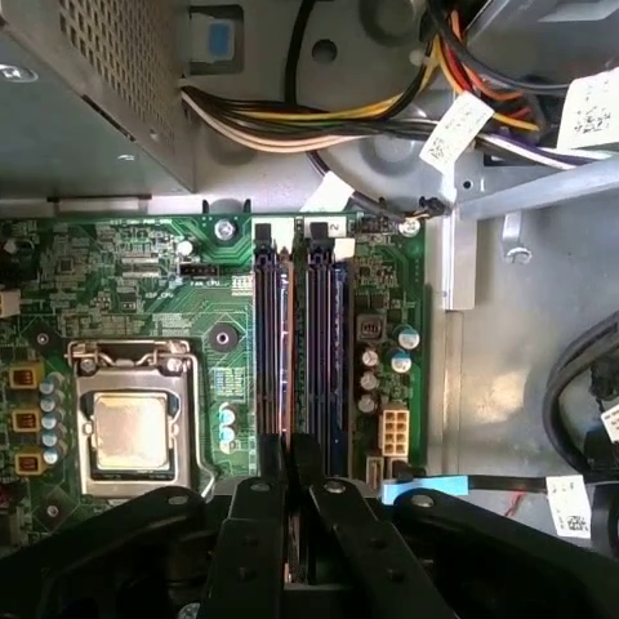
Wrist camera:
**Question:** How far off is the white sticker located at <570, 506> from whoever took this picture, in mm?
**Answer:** 191 mm.

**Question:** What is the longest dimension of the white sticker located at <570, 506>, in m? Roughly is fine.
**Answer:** 0.02 m.

